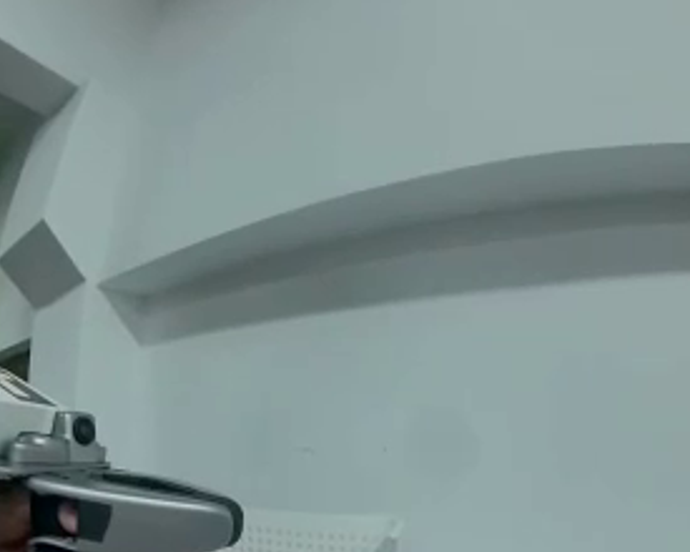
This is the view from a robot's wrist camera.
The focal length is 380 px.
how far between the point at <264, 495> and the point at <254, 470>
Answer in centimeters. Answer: 6.4 cm
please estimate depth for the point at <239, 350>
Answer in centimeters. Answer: 92.2 cm
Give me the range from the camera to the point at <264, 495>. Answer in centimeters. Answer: 76.1 cm
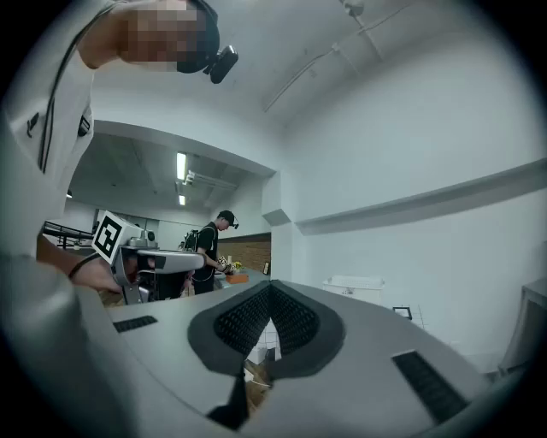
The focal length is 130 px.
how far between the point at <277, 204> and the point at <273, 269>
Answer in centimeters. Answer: 88.7 cm
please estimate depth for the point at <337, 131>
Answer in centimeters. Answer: 120.6 cm
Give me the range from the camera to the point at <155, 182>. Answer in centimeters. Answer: 425.9 cm
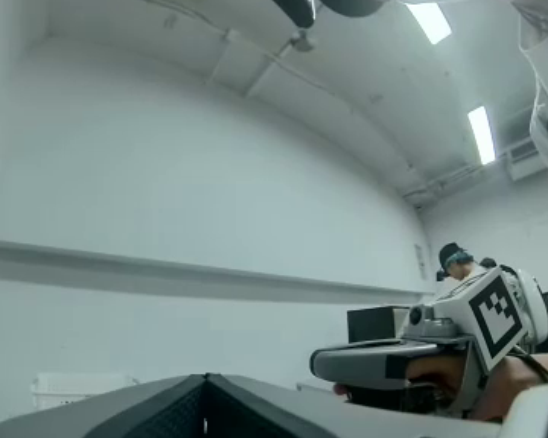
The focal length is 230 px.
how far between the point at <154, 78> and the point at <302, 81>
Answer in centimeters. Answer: 136.3 cm
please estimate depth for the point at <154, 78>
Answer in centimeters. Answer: 151.9 cm
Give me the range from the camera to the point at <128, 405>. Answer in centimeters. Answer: 5.5 cm
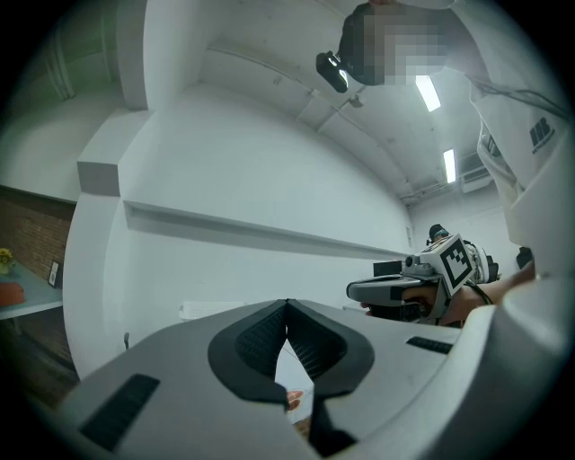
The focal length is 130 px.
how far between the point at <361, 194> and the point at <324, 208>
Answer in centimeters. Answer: 102.2 cm
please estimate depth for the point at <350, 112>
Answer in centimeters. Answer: 163.3 cm
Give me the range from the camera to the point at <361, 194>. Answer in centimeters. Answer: 198.4 cm
